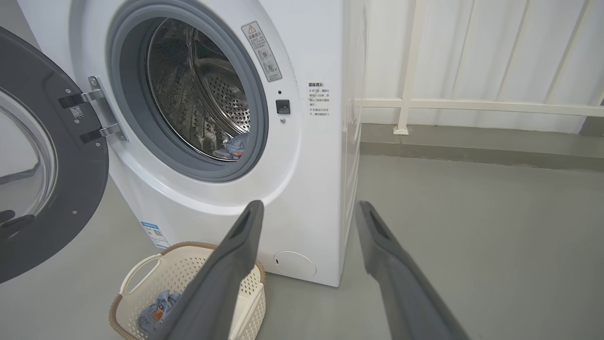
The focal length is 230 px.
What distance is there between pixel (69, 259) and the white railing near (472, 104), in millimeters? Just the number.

1620

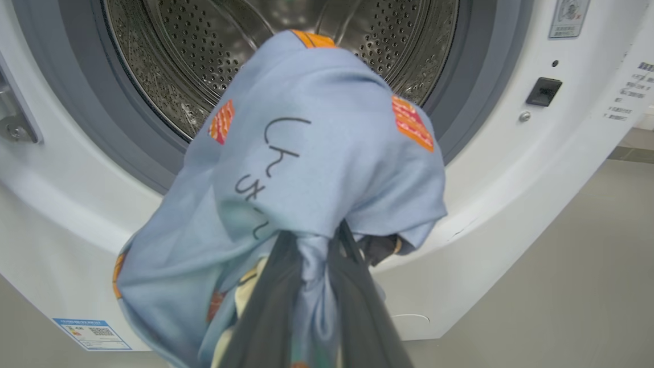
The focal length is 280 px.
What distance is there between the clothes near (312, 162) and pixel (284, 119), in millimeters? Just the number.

17

